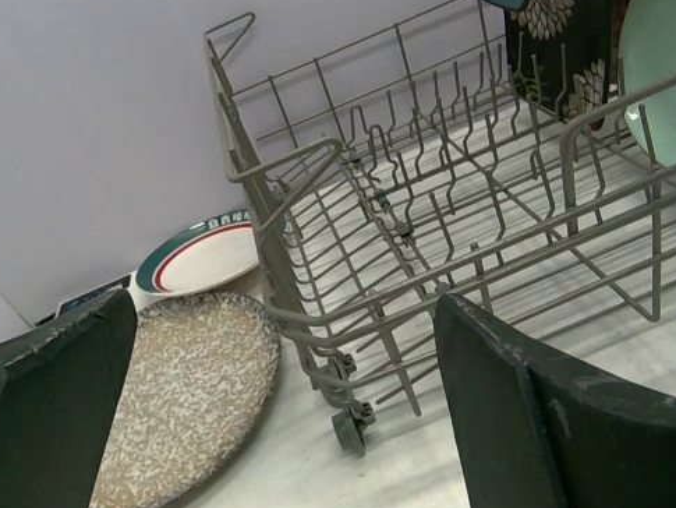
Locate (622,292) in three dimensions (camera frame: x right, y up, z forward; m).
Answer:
(0.208, -0.028, 0.415)

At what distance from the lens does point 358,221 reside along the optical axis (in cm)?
64.7

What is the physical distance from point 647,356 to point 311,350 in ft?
0.788

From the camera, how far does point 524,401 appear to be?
0.090 metres

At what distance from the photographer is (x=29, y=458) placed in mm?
92

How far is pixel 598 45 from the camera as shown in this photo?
0.517 m

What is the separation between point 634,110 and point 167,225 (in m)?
0.563

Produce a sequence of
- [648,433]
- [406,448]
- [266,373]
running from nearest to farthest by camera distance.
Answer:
[648,433] < [406,448] < [266,373]

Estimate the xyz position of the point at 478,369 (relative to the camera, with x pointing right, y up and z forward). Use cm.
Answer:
(2.9, -2.3, 11.4)

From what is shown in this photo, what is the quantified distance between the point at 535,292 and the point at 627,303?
2.97 inches

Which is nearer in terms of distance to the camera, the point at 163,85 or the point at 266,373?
the point at 266,373

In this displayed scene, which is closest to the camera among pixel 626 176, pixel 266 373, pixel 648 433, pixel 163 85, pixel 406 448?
pixel 648 433

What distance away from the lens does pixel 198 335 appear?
576mm

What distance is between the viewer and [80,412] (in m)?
0.112

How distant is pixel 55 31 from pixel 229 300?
35.6 cm

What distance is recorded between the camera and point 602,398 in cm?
7.8

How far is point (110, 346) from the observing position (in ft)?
0.423

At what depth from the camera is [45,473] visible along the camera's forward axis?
9.7 centimetres

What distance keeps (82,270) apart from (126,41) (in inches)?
12.51

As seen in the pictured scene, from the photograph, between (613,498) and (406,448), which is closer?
(613,498)

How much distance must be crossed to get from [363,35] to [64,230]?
18.15 inches

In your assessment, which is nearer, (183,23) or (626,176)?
(626,176)

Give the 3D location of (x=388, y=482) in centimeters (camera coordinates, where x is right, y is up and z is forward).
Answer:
(3.5, -15.9, 38.7)
